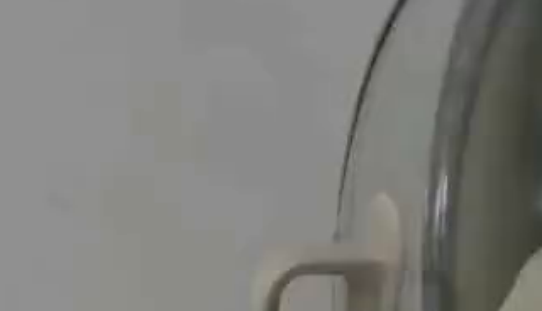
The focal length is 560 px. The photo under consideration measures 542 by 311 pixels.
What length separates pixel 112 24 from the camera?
451 mm

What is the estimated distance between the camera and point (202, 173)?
0.46m

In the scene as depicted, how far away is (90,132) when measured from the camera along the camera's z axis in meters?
0.46

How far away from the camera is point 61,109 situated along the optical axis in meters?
0.46

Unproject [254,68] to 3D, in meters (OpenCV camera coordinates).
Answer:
(-0.014, -0.069, 0.455)

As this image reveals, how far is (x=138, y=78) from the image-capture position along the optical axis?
455mm

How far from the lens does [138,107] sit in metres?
0.46

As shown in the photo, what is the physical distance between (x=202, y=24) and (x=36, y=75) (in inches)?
5.67

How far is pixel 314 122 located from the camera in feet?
1.50

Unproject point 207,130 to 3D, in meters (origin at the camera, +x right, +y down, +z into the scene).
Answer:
(-0.053, -0.019, 0.458)

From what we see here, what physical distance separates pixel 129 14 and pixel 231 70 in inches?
3.64

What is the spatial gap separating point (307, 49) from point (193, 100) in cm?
9.9

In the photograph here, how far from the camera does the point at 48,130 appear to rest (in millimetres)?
459

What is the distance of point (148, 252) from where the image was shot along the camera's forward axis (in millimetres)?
466

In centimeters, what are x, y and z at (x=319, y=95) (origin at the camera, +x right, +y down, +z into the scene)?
(3.7, -4.7, 45.7)

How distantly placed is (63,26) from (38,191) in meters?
0.14

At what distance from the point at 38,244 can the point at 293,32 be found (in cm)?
28.0
